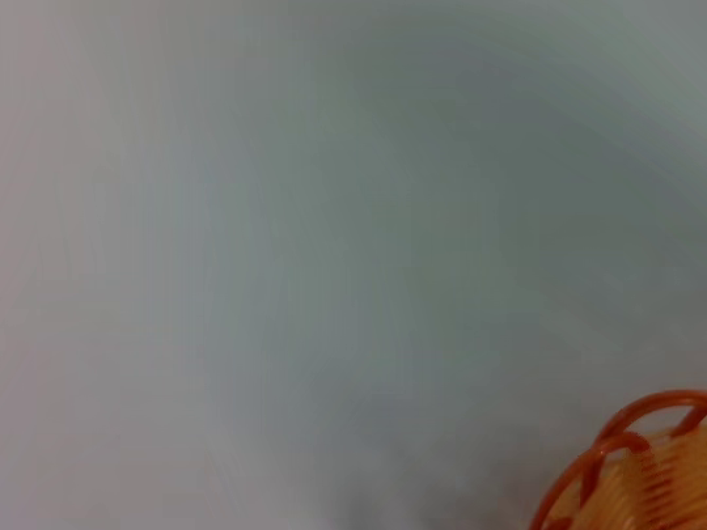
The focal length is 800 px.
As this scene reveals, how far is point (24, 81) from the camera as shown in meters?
0.268

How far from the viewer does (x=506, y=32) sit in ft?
0.900

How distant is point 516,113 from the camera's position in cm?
26.2

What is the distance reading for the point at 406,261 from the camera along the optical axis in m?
0.242

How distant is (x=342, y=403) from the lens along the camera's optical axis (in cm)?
22.6

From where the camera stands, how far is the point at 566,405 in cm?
22.6

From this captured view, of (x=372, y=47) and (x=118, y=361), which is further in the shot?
(x=372, y=47)

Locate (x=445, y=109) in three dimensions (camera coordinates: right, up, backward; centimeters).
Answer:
(3.1, 5.2, -26.3)

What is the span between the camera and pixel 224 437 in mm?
223

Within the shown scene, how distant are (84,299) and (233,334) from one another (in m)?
0.046

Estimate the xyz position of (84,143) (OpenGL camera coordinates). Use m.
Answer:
(-0.086, 0.039, -0.259)

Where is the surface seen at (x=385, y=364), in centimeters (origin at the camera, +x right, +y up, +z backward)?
(0.9, -2.9, -23.0)

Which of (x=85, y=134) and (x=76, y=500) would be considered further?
(x=85, y=134)

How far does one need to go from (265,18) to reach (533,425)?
162 millimetres

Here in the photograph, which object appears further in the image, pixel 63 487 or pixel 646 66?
pixel 646 66

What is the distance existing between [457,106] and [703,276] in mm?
93

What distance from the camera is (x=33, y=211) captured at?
0.822 feet

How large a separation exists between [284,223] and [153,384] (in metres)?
0.062

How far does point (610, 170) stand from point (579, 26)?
0.057 metres

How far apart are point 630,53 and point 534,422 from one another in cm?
13.2

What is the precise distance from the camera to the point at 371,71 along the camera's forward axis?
26.8 centimetres
